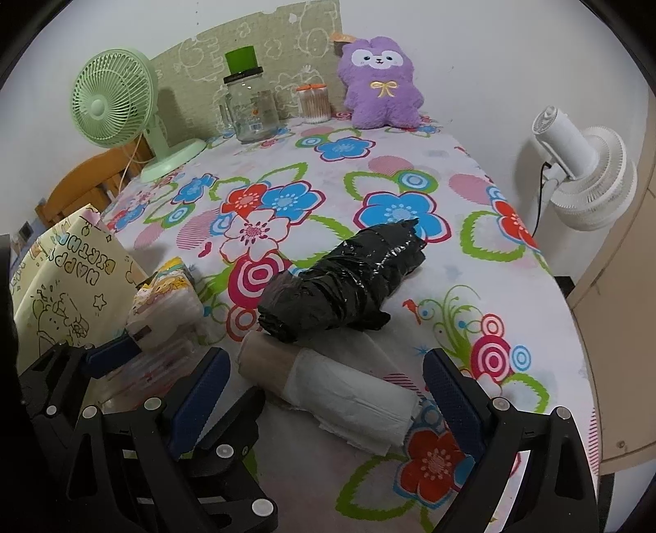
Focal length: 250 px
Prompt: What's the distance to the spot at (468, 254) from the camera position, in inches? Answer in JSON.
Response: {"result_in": 6.6}

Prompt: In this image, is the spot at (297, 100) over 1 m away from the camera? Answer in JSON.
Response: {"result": false}

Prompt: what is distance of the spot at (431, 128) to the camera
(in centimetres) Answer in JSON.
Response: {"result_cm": 34.7}

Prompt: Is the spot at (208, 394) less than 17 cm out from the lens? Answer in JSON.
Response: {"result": true}

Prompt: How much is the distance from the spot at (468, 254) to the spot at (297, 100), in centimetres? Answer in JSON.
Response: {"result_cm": 49.8}

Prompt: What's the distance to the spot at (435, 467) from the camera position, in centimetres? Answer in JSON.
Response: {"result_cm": 8.8}

